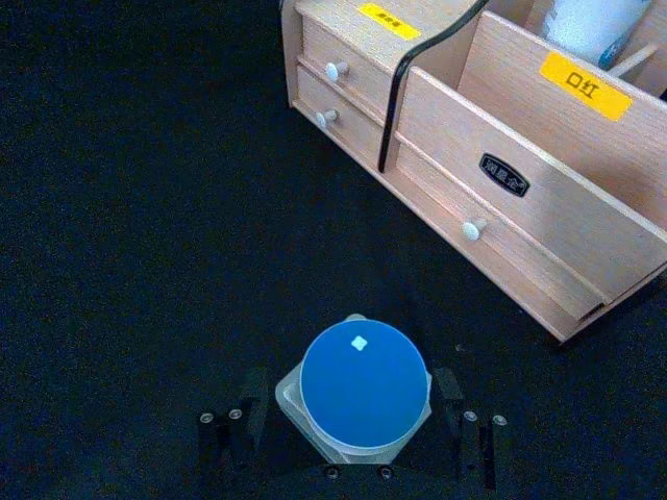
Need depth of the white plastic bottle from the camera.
Looks like 8.3 inches.
